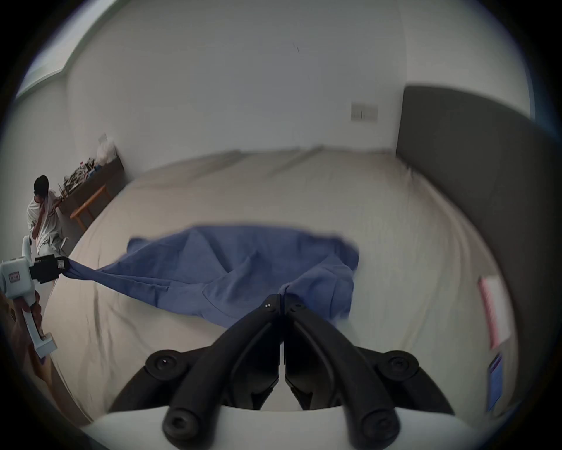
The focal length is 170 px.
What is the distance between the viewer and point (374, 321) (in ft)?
0.774

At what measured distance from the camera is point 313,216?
0.470m

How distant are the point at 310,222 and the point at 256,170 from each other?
0.438 m

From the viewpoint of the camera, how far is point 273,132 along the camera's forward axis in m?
0.900

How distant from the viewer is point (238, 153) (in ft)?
3.190

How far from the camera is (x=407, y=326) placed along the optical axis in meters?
0.212

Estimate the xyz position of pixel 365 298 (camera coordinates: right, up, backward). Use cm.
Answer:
(16.2, -13.9, -27.5)

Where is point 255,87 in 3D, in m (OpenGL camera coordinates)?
(-0.144, 0.775, -0.716)

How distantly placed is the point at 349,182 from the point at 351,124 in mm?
510

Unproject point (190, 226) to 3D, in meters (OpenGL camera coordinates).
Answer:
(-0.286, -0.003, -0.479)

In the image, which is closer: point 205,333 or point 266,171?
point 205,333

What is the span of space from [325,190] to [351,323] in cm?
44.2

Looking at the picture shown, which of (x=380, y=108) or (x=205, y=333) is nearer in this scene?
(x=205, y=333)

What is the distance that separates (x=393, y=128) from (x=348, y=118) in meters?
0.320

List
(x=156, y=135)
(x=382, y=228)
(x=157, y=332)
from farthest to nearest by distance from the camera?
(x=156, y=135)
(x=382, y=228)
(x=157, y=332)

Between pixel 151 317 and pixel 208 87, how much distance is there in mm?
1124

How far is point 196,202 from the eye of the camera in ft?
1.916

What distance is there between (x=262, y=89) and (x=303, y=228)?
837 millimetres

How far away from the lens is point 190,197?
0.622 metres

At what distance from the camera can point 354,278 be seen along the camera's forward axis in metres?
0.309

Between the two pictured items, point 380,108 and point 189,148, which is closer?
point 380,108

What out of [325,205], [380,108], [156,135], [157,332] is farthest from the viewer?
[156,135]

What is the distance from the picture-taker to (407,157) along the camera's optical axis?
0.730 metres
